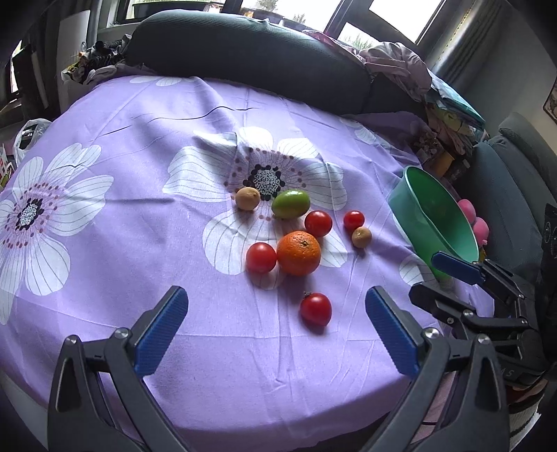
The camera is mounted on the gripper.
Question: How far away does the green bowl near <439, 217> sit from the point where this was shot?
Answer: 35.8 cm.

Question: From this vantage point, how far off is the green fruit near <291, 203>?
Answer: 22.9 cm.

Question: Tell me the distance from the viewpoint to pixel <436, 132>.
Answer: 60.5 cm.

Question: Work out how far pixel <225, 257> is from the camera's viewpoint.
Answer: 17.8 cm.

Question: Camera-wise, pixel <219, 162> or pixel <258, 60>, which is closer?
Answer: Pixel <219, 162>.

